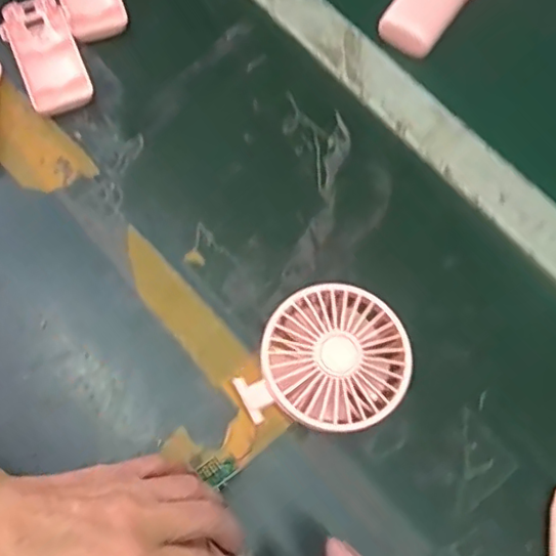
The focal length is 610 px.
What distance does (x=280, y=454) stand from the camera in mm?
387

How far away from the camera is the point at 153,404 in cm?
38.3

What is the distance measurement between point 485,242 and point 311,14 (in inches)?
8.82

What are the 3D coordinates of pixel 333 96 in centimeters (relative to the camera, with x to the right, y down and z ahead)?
(4.0, -13.7, 47.6)

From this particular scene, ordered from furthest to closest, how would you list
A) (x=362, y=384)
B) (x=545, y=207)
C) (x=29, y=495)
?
1. (x=545, y=207)
2. (x=362, y=384)
3. (x=29, y=495)

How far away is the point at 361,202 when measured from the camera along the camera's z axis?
452 mm

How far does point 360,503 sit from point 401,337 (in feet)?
0.36

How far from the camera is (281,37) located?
0.49m

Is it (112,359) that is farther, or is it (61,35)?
(61,35)

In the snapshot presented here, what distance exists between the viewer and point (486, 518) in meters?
0.39

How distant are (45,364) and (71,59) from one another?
23.0 cm

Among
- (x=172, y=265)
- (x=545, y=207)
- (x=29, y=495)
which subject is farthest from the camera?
(x=545, y=207)

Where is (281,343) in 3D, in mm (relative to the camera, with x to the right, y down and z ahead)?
(0, 40, 366)

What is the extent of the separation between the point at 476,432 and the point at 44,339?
0.29m

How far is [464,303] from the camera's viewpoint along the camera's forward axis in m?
0.44

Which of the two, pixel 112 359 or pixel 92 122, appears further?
pixel 92 122

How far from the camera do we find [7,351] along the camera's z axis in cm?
37.8

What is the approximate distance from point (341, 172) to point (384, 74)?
0.09 metres

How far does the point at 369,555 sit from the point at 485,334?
166mm

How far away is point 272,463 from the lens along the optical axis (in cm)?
38.4

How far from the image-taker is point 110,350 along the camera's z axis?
390 millimetres

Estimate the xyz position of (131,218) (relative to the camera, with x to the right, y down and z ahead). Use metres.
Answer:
(-0.105, -0.042, 0.422)

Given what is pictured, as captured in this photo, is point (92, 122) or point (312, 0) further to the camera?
point (312, 0)
